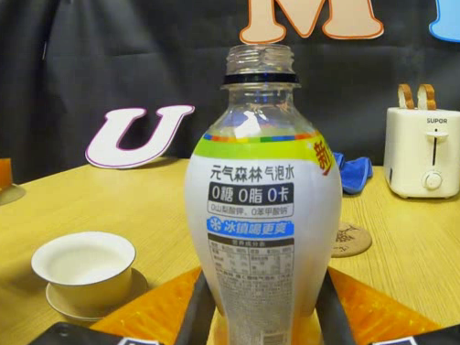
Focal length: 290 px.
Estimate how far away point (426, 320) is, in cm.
7.8
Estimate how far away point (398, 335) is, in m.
0.072
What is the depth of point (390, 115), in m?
0.569
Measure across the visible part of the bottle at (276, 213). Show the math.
True size ≈ 5.4 cm
Edge pixels: (187, 213), (339, 213)
Size in the image = 339 − 187 = 152 px
